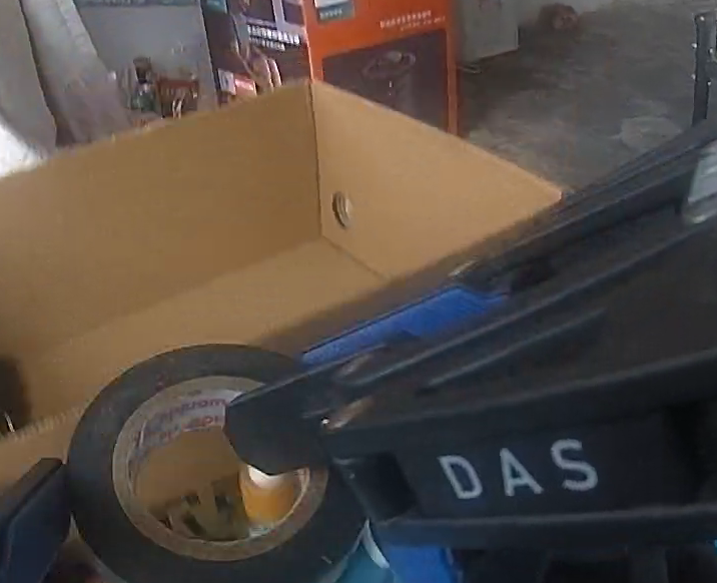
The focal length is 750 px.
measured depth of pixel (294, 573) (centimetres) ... 13.0
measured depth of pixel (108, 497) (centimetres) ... 13.4
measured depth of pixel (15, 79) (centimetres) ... 128.3
